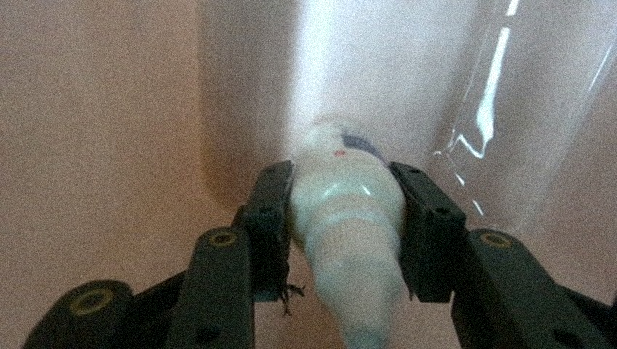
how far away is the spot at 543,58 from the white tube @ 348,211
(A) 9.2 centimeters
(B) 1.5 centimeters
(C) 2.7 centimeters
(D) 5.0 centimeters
A
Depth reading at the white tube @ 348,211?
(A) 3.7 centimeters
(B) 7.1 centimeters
B
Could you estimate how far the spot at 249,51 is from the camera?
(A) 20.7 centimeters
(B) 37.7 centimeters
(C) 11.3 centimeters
C
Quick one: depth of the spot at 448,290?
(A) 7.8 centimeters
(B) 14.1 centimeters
A
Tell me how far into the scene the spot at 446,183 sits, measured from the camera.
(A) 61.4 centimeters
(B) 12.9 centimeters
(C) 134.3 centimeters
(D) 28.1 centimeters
B
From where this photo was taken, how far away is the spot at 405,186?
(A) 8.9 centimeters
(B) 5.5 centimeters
A
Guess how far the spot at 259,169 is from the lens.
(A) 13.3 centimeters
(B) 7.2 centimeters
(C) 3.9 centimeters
A
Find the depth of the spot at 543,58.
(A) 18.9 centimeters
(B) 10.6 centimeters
B
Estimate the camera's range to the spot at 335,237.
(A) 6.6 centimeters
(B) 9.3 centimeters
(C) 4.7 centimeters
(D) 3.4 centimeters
A
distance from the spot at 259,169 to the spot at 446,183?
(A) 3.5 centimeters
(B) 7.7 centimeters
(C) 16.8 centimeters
B
